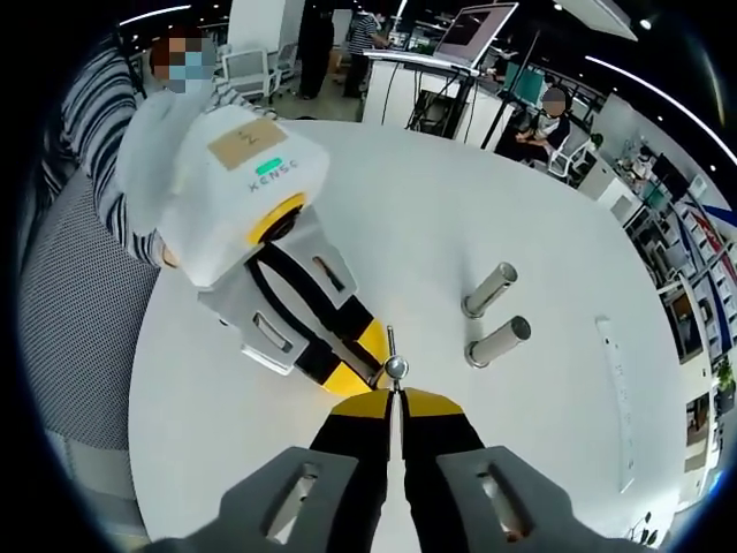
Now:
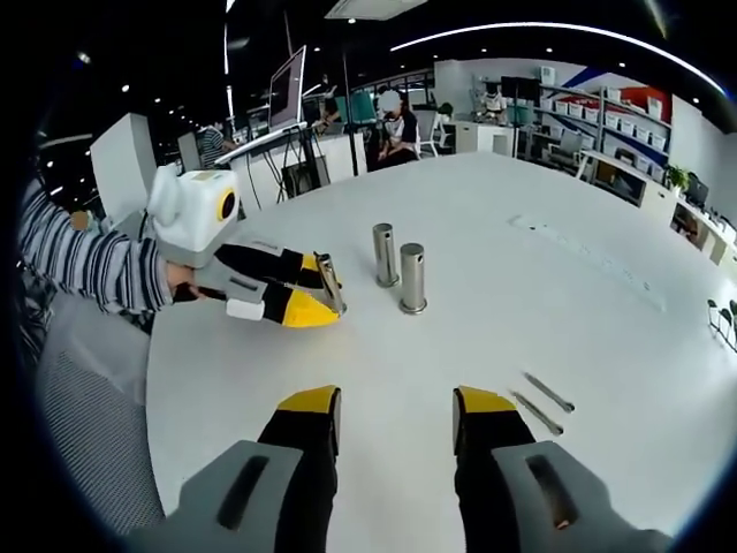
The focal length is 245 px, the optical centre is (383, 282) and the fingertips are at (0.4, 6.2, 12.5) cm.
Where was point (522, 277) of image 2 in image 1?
[568, 390]
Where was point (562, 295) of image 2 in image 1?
[578, 429]
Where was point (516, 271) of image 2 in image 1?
[569, 380]
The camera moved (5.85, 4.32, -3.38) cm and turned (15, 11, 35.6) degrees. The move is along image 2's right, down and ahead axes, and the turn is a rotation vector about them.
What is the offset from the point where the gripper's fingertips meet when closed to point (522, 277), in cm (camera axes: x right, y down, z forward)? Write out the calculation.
In image 1: (568, 390)
Lens distortion: too large to triangulate
Depth by eye ≈ 25.1 cm
Right of the camera ≈ 16.1 cm
Down from the camera ≈ -0.6 cm
Offset = (right, down, depth) − fingertips = (16.1, -0.6, 25.1) − (0.4, 6.2, 12.5) = (15.7, -6.8, 12.6) cm
Would the fingertips close on that exact spot? no
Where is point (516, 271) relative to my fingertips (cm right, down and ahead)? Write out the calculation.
In image 1: (569, 380)
Lens distortion: too large to triangulate
Depth by eye ≈ 26.0 cm
Right of the camera ≈ 15.8 cm
Down from the camera ≈ -1.3 cm
Offset = (right, down, depth) − fingertips = (15.8, -1.3, 26.0) − (0.4, 6.2, 12.5) = (15.4, -7.5, 13.5) cm
Would the fingertips close on that exact spot? no
